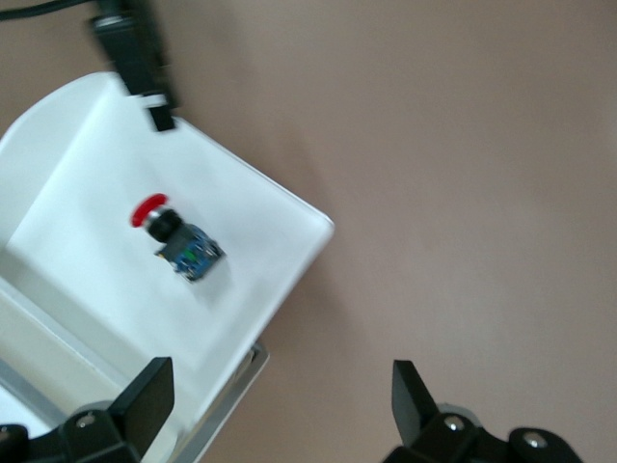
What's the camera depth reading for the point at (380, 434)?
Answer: Looks like 0.452 metres.
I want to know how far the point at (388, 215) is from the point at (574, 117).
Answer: Roughly 0.242 metres.
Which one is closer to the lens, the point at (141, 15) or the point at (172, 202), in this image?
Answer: The point at (141, 15), I think.
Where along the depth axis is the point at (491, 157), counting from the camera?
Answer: I'd estimate 0.442 metres.
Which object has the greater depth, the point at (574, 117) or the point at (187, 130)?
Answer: That would be the point at (574, 117).
